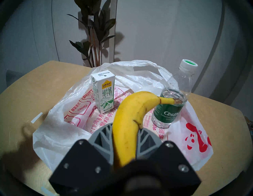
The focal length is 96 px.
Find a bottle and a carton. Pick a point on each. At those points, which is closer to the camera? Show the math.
Bottle: at (174, 94), depth ≈ 19.5 cm
Carton: at (103, 93), depth ≈ 24.4 cm
Comparison: 19.5 < 24.4
Closer: bottle
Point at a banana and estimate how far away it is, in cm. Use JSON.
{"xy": [130, 116], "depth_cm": 10.2}
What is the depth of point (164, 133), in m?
0.256
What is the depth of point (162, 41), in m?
1.242
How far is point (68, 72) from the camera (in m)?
0.461
